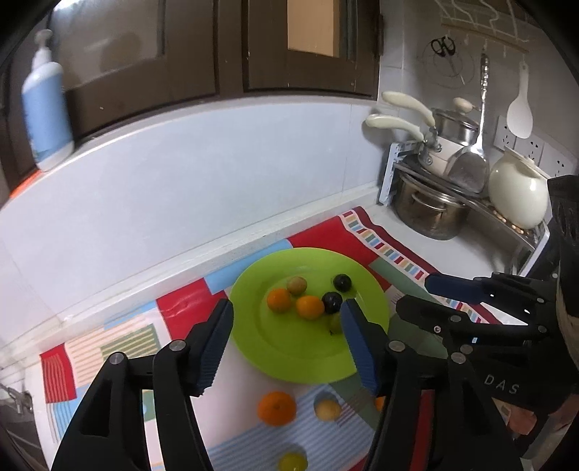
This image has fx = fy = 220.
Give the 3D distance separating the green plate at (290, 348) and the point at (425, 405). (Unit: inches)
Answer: Roughly 7.6 inches.
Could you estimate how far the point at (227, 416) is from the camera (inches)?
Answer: Roughly 7.3 inches.
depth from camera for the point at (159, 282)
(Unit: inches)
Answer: Roughly 11.0 inches.
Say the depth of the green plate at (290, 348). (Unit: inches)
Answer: Roughly 9.9 inches.
